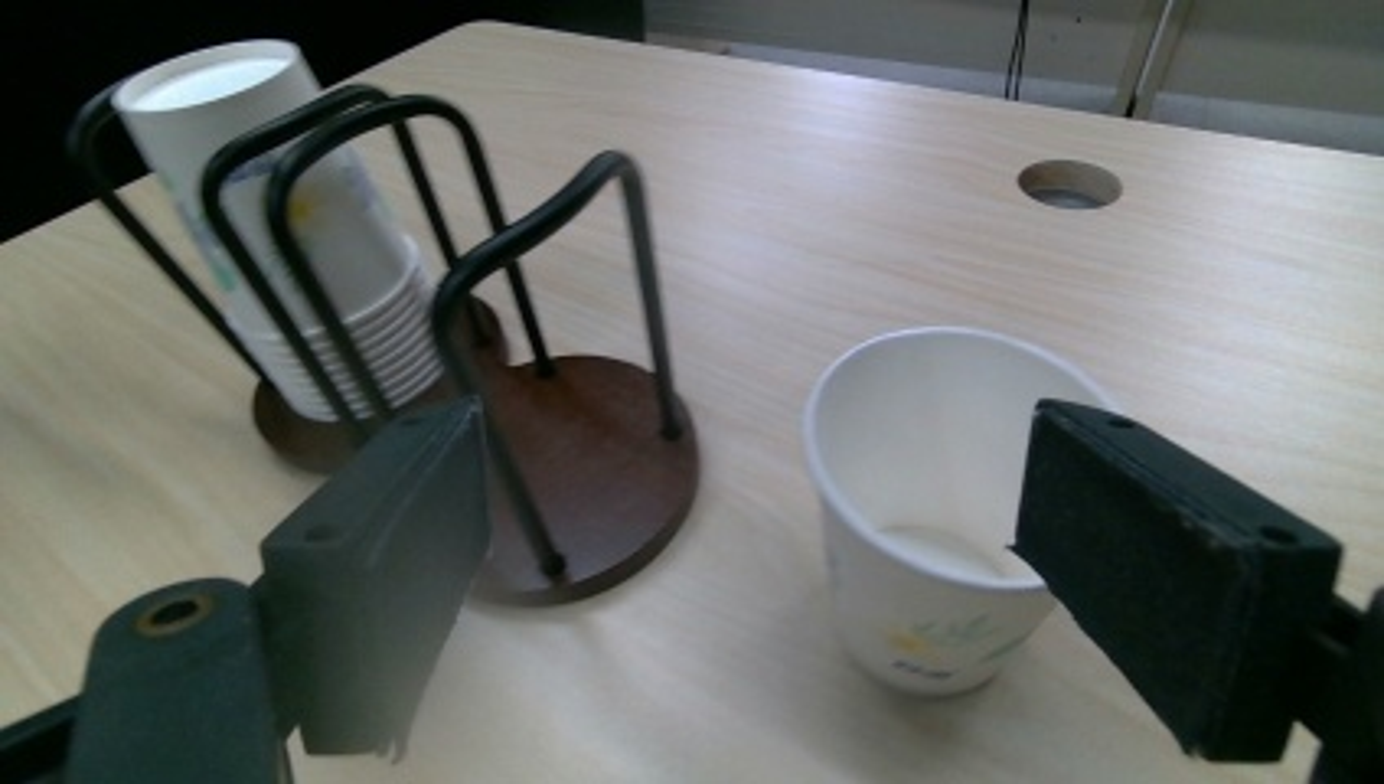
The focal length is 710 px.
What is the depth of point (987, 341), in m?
0.177
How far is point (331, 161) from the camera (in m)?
0.231
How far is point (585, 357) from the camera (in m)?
0.290
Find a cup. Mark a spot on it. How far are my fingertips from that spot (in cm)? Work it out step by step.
Where the fingertips would meet: pixel (746, 432), depth ≈ 11.2 cm
Cup: pixel (918, 403), depth ≈ 19.4 cm
Forward = object depth - fingertip depth = 19.4 - 11.2 = 8.2 cm
Right of the fingertips ≈ 5.4 cm
Down from the fingertips ≈ -0.3 cm
Total distance = √(forward² + right² + down²) = √(8.2² + 5.4² + (-0.3)²) = 9.8 cm
